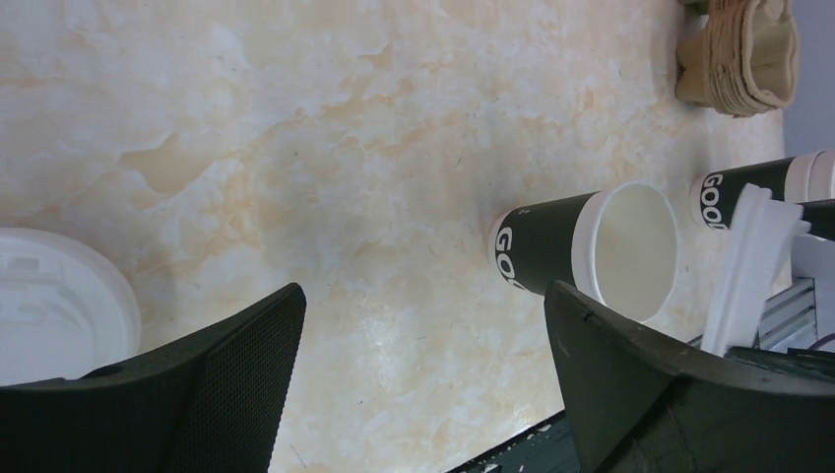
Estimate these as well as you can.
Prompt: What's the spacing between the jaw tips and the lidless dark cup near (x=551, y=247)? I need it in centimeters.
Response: around 14 cm

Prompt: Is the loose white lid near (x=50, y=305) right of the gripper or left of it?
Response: left

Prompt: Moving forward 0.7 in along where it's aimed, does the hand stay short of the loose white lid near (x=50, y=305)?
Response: no

